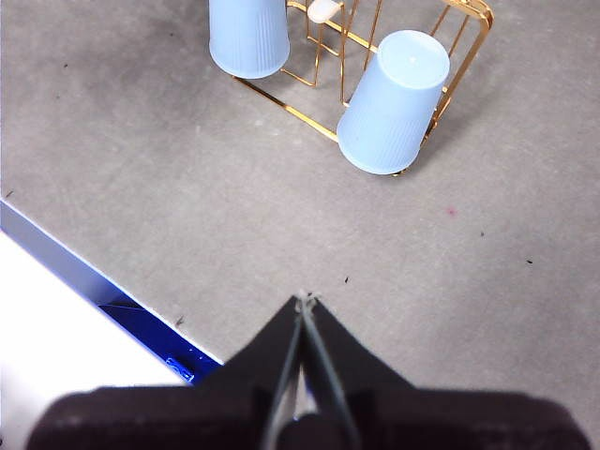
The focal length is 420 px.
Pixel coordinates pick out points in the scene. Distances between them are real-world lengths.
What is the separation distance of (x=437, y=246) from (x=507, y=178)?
111 millimetres

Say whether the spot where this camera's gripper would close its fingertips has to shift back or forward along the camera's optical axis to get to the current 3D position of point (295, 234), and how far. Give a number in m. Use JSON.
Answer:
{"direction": "forward", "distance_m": 0.291}

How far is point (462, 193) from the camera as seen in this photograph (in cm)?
44.5

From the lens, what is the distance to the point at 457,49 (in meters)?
0.499

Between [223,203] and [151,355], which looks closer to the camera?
[151,355]

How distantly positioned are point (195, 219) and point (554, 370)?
371 mm

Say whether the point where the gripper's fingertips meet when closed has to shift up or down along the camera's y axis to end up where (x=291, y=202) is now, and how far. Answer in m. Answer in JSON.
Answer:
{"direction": "up", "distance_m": 0.048}

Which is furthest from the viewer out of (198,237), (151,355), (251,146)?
(251,146)

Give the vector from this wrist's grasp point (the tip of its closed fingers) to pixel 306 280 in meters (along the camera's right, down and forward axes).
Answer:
(-0.001, 0.030, 0.277)

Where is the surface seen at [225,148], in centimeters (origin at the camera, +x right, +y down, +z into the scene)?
(-8.7, -8.0, 44.8)

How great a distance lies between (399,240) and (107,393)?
390 millimetres

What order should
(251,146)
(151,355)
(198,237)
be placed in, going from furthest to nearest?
(251,146)
(198,237)
(151,355)

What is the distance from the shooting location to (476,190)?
447 mm

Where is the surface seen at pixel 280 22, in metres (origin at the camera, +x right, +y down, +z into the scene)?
(-0.025, -0.185, 0.391)

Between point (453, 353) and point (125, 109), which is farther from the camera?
point (125, 109)

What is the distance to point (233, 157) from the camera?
0.446 m

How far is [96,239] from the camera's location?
41.2 cm

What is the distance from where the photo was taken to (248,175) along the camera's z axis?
1.445ft

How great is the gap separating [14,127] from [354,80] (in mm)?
368

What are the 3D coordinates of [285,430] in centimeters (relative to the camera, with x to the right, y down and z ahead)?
(-0.4, 3.5, 7.1)

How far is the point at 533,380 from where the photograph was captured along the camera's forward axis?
392 mm

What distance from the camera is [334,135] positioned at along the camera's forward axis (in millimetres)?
458

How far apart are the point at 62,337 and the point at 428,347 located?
334 mm

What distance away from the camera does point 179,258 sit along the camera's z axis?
411mm

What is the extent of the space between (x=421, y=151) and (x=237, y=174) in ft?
0.652

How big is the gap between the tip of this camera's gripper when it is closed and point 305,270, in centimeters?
28.1

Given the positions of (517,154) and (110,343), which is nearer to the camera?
(110,343)
